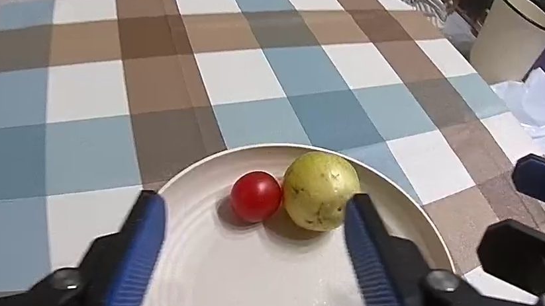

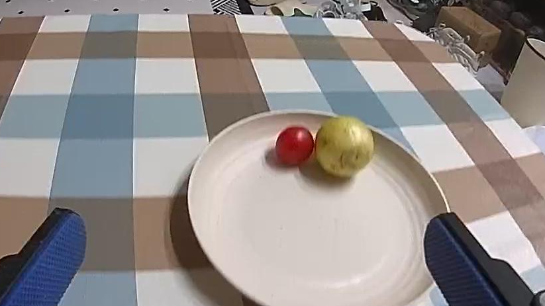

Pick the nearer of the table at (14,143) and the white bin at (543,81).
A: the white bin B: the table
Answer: B
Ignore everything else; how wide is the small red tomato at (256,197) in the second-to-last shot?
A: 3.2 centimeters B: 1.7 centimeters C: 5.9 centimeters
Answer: A
